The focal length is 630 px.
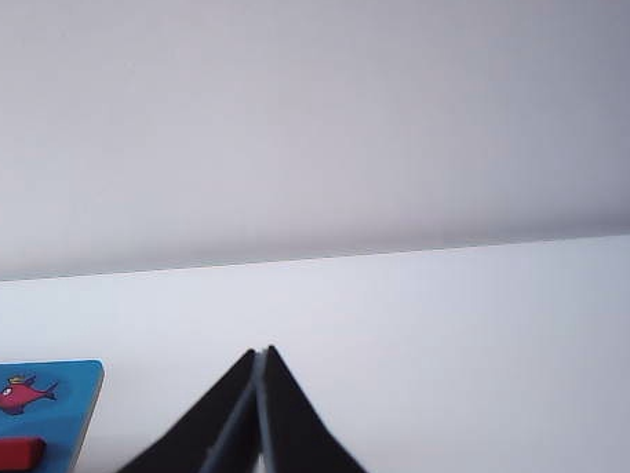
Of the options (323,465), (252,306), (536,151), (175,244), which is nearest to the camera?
(323,465)

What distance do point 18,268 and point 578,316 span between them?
51.2 centimetres

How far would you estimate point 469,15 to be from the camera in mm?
527

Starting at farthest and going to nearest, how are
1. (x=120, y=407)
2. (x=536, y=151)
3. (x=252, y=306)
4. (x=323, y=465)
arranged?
(x=536, y=151), (x=252, y=306), (x=120, y=407), (x=323, y=465)

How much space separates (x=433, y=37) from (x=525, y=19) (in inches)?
2.96

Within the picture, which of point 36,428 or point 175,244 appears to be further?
point 175,244

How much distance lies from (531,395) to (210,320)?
236 mm

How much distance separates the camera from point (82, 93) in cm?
55.6

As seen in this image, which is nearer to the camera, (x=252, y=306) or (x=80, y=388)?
(x=80, y=388)

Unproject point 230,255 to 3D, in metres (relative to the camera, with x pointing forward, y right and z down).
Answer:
(0.615, -0.083, 0.019)

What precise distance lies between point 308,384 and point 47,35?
0.378 m

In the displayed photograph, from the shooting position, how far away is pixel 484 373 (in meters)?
0.369

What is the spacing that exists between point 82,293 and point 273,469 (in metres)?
0.503

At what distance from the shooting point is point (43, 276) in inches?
24.56

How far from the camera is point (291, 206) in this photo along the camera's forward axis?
595 mm

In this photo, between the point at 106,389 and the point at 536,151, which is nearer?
the point at 106,389

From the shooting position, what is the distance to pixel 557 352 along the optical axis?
381mm

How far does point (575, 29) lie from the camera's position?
1.743 feet

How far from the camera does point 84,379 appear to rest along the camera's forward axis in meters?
0.292

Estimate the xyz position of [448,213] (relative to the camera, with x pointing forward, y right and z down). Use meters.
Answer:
(0.596, 0.126, -0.022)

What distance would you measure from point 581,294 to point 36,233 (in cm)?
48.8

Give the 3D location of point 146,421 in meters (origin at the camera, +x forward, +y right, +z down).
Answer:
(0.357, -0.097, 0.107)

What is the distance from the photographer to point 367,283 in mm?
505
